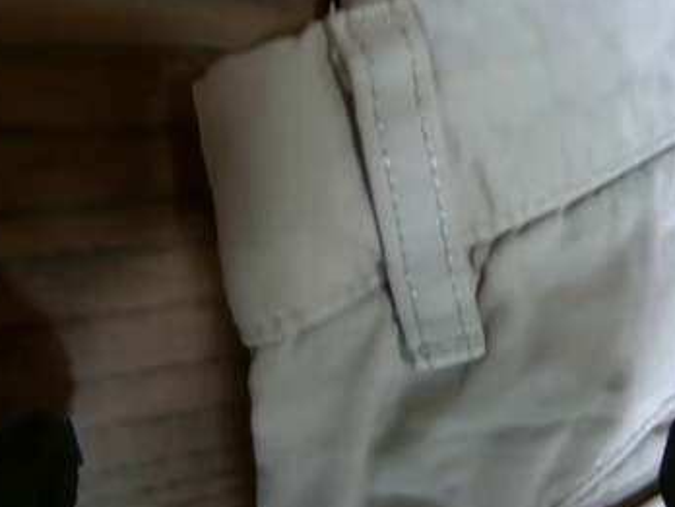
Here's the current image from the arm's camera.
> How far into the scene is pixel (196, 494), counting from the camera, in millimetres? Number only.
123
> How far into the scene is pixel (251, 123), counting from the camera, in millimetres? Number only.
83
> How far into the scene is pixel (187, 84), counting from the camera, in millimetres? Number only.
98
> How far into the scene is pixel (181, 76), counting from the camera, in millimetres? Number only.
97
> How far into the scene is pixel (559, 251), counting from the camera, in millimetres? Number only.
105
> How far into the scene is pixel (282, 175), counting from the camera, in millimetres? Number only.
84
